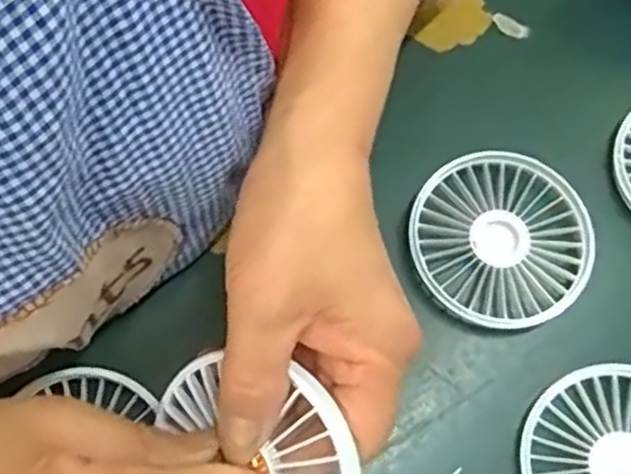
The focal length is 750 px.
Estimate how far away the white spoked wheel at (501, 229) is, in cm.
37.2
